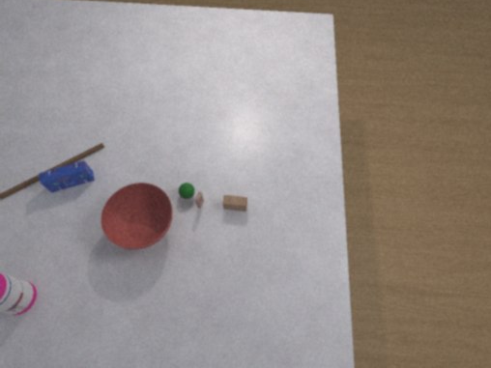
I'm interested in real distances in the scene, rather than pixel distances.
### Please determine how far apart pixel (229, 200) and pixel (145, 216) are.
about 0.205 m

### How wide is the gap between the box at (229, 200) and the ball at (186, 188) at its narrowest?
about 0.073 m

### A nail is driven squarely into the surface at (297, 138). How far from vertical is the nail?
about 0°

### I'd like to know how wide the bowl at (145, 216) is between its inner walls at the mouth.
about 0.151 m

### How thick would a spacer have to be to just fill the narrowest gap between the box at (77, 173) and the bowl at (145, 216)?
about 0.107 m

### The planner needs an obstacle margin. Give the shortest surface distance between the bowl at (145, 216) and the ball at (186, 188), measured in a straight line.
about 0.037 m

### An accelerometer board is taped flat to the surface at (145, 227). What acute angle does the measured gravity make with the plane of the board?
about 90°

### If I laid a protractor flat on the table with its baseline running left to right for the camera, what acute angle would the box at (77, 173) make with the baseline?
about 19°

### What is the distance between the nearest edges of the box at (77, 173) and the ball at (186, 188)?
about 0.219 m

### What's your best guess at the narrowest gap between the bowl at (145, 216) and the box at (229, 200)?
about 0.115 m

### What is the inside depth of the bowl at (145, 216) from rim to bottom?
about 0.065 m

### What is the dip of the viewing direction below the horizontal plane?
about 64°

